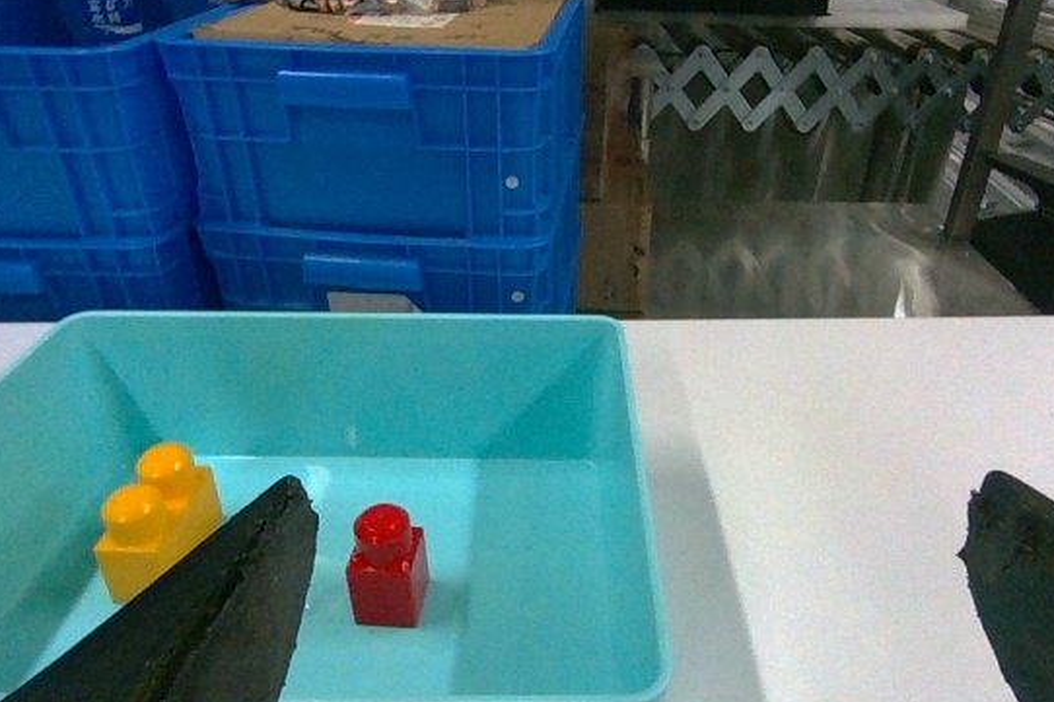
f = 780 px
Suppose you skip the folding metal conveyor except when it is farther from the camera than the red block located at x=387, y=566. Do you skip the folding metal conveyor?
A) yes
B) no
=> B) no
If the camera may only move in a straight line, which of the folding metal conveyor or the red block located at x=387, y=566 is the longer trip to bump?
A) the red block
B) the folding metal conveyor
=> B) the folding metal conveyor
From the viewpoint of someone looking back toward the camera, is the red block located at x=387, y=566 right of the folding metal conveyor?
A) yes
B) no
=> A) yes
Suppose someone mistakenly exchanged the positions of the folding metal conveyor and the red block located at x=387, y=566. Would the red block located at x=387, y=566 end up on the right or left of the folding metal conveyor from this camera's view?
A) right
B) left
=> A) right
